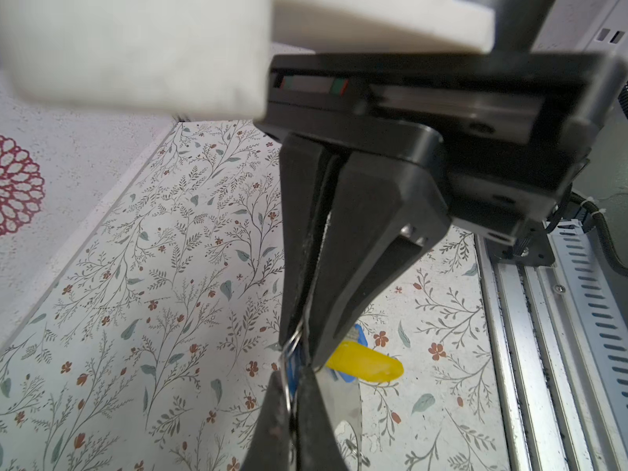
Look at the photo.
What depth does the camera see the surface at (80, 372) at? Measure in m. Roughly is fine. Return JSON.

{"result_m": 0.36}

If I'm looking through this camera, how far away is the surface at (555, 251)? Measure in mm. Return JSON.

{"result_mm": 384}

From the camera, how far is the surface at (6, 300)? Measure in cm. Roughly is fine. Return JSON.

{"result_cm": 42}

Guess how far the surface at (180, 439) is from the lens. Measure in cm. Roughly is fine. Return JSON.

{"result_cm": 30}

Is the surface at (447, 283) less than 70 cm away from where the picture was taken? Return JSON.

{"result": true}

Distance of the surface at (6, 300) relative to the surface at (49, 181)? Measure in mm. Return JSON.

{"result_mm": 217}

